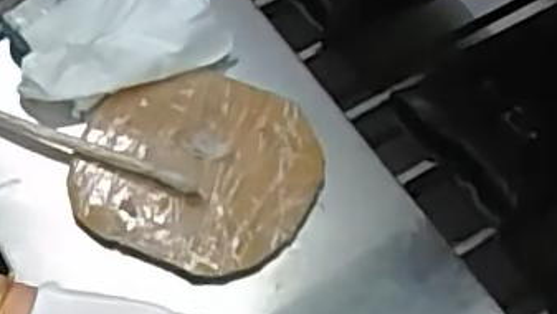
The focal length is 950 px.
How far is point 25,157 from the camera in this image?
24.65 inches

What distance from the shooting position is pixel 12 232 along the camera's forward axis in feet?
1.982

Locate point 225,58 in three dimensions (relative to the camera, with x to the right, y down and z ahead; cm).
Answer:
(-3.7, -6.9, 66.6)

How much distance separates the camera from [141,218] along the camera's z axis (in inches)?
23.46

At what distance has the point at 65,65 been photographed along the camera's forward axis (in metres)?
0.634

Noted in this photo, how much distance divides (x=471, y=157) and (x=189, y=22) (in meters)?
0.215

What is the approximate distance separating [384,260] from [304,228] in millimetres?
53

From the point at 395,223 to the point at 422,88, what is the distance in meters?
0.108

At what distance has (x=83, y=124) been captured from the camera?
649 millimetres

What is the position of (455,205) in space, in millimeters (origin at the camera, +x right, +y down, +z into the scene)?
(125, 34, 683)

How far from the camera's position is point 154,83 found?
646 mm

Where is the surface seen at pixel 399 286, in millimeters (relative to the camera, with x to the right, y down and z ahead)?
(74, 79, 590)

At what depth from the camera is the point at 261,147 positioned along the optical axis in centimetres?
62.4

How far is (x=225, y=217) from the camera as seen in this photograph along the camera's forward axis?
0.595 metres

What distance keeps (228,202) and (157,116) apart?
0.084m

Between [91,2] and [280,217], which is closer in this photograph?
[280,217]

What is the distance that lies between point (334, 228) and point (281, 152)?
60 mm

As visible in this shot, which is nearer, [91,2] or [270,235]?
[270,235]

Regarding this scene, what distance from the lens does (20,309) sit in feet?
1.395

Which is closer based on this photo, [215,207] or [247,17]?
[215,207]

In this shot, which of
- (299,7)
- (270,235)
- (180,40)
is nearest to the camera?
(270,235)

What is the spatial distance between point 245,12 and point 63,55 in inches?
5.91

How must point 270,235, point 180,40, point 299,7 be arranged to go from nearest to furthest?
point 270,235 → point 180,40 → point 299,7
